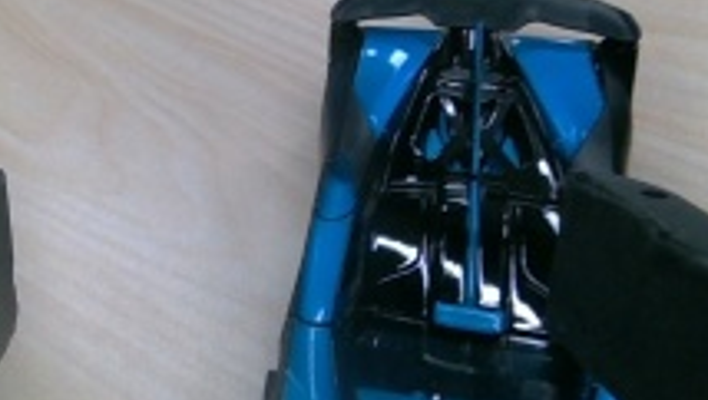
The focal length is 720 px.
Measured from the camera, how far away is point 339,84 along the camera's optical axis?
167 mm

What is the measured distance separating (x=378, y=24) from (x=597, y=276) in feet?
0.333

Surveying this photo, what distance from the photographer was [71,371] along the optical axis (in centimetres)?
15.4

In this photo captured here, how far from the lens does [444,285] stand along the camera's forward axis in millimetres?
136

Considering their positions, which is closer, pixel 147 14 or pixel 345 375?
pixel 345 375

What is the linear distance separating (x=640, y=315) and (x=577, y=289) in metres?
0.011

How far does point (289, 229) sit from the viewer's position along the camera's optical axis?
0.176 meters

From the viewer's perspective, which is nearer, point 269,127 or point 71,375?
point 71,375

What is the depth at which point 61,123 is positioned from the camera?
193 mm

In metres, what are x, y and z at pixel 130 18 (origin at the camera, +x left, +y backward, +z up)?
(0.071, -0.218, 0.058)

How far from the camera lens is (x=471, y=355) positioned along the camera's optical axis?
0.132m

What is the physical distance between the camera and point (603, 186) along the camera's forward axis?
9.3 centimetres

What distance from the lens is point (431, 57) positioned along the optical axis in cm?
16.9

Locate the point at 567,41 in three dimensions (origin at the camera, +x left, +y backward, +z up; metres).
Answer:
(-0.047, -0.173, 0.036)

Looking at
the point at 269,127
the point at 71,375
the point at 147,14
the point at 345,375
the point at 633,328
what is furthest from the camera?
the point at 147,14

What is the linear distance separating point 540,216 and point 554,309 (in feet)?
0.149

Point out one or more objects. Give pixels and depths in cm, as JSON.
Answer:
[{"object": "car", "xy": [438, 315], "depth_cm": 13.3}]

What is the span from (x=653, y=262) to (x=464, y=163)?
7.0cm
